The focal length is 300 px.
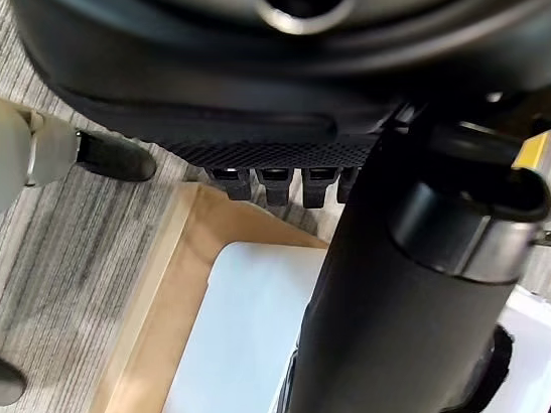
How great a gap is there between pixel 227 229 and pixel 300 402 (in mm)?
417

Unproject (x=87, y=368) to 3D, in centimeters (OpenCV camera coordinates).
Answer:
(-33.0, 28.5, 54.7)

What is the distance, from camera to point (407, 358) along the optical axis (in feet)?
0.175

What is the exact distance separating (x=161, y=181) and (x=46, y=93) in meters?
0.199

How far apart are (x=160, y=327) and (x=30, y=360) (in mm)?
250

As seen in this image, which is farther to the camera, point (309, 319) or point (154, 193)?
point (154, 193)

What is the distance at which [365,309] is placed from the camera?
54mm

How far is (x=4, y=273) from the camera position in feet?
1.614

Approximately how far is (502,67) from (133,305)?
0.582m

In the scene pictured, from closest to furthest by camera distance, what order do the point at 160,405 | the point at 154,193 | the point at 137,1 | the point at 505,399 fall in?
1. the point at 137,1
2. the point at 505,399
3. the point at 160,405
4. the point at 154,193

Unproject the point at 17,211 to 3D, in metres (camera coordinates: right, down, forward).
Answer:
(-0.388, 0.008, 0.494)

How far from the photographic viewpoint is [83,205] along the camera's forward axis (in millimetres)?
524

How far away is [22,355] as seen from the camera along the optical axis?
1.666 feet

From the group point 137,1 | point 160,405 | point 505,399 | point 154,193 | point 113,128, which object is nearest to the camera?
point 137,1

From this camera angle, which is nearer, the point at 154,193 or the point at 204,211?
the point at 204,211

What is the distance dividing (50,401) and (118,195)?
36.8 cm

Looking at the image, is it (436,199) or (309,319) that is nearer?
(436,199)

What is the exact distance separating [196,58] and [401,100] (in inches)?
1.25

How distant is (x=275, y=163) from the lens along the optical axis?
0.099 meters

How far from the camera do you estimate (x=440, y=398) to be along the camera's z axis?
0.188ft

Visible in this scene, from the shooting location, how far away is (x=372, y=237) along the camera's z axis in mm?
52

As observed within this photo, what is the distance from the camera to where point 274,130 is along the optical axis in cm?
5.8

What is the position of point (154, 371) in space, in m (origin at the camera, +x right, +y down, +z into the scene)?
(-0.179, 0.246, 0.455)
